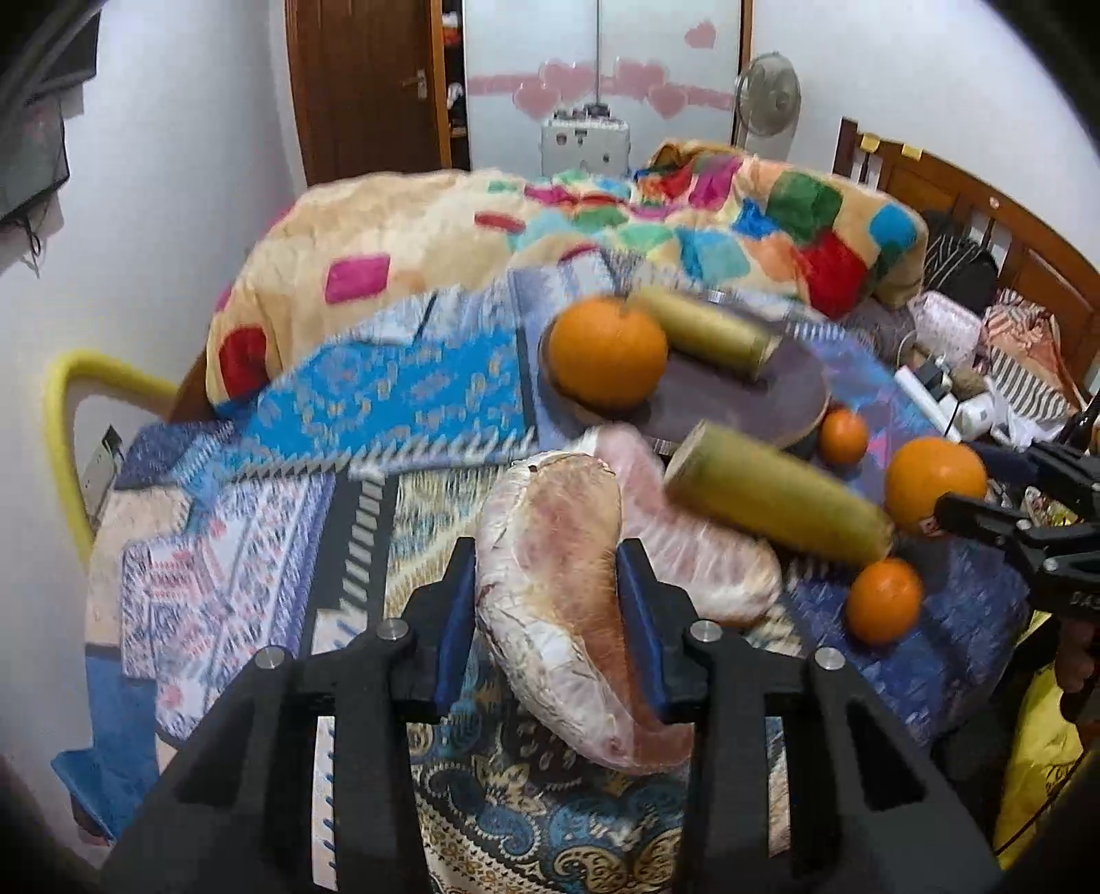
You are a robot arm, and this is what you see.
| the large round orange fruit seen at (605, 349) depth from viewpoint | 21 centimetres |
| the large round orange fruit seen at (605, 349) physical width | 6 centimetres |
